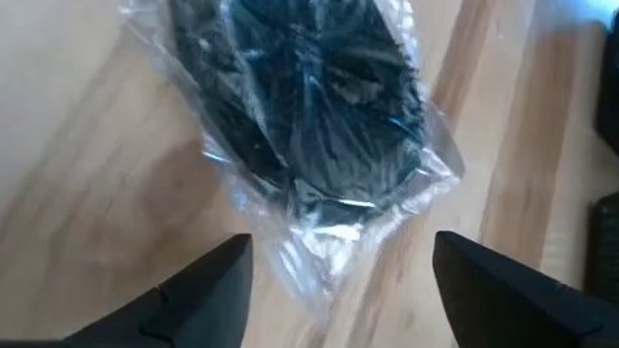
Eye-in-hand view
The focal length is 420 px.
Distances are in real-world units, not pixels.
Query: how far point (x=544, y=114) from point (x=558, y=292)
Result: Approx. 15.7 cm.
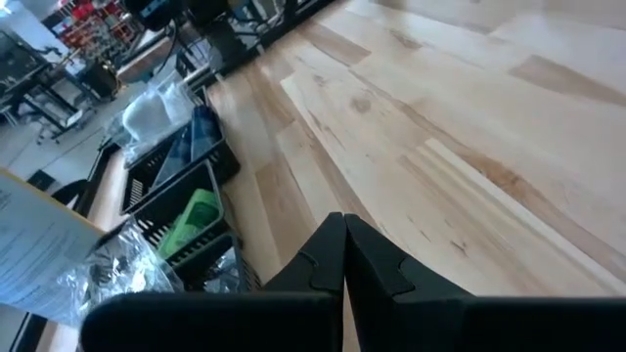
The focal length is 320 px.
Query: how far point (x=386, y=226) from point (x=144, y=248)
Result: Approx. 19.0 cm.
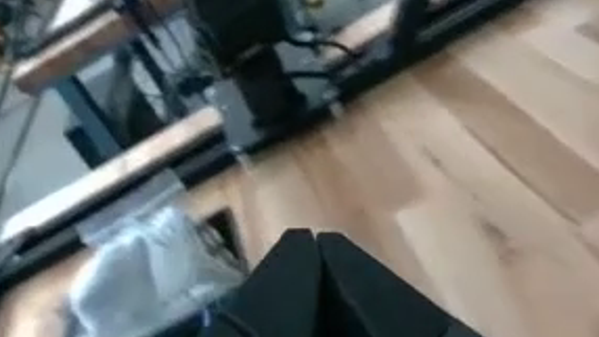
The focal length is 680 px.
Query: how far point (x=432, y=183) from point (x=430, y=13)
Result: Approx. 25.3 cm.
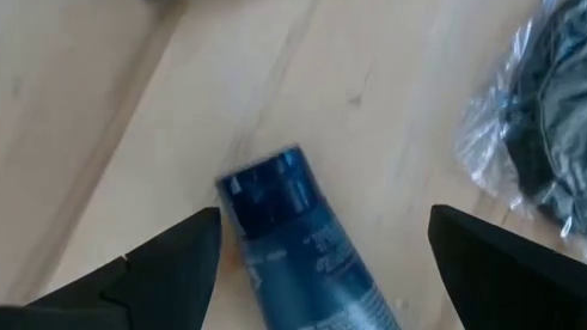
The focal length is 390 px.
Query: how far point (x=306, y=65) from point (x=556, y=185)
Result: Approx. 9.6 cm.
